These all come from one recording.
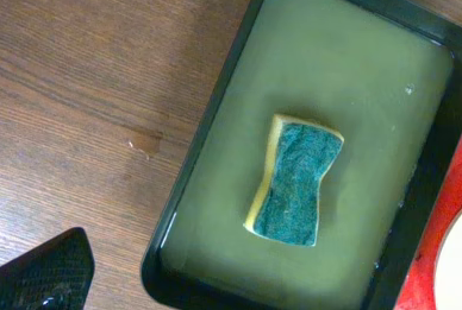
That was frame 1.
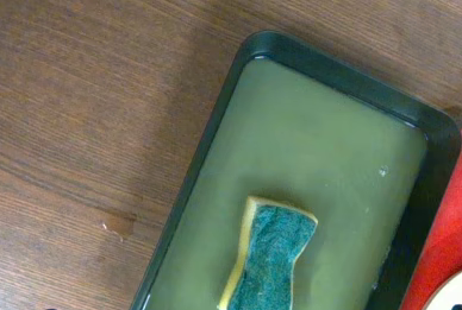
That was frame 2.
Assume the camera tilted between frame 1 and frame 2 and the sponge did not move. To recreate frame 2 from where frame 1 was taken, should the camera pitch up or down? up
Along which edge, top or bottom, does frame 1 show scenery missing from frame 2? bottom
